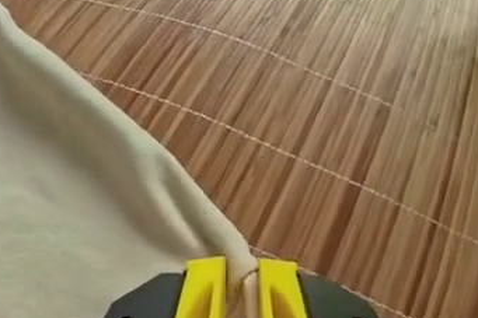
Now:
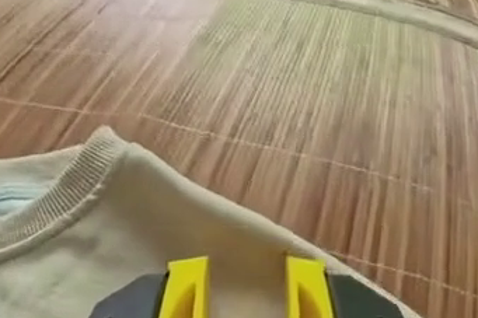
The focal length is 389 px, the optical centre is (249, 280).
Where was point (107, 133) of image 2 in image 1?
out of view
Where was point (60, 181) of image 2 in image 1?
out of view
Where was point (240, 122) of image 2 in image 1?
out of view
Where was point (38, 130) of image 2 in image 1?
out of view
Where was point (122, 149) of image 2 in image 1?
out of view
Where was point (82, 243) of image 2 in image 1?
out of view
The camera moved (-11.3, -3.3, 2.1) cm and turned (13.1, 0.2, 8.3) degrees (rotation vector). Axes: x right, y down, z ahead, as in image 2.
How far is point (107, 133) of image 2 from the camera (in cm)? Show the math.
Same point in image 1: out of view, so can't triangulate
Depth by eye ≈ 17.7 cm
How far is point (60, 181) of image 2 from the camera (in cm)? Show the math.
Same point in image 1: out of view, so can't triangulate
Depth by eye ≈ 17.2 cm
